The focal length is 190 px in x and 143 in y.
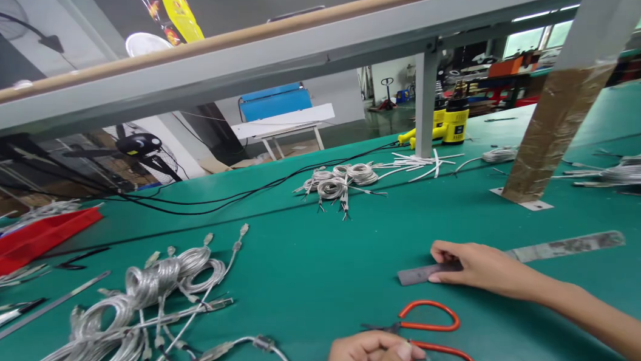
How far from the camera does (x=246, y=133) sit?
98.72 inches

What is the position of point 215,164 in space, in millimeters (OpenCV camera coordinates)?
(-1694, -349, 3057)

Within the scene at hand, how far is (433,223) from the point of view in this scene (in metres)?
0.40

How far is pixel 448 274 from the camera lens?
0.26m

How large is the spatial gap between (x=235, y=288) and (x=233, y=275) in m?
0.04

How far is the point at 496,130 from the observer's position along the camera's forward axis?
2.794 ft

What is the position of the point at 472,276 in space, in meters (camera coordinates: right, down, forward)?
(0.195, 0.164, 0.240)

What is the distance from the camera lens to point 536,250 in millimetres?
291

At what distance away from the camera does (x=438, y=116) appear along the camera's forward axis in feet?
2.66

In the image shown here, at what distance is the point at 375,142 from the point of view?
1.01 m

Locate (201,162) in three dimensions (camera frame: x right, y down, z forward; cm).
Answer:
(-185.0, -37.7, 294.2)

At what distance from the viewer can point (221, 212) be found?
2.114 feet

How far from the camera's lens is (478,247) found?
0.26m
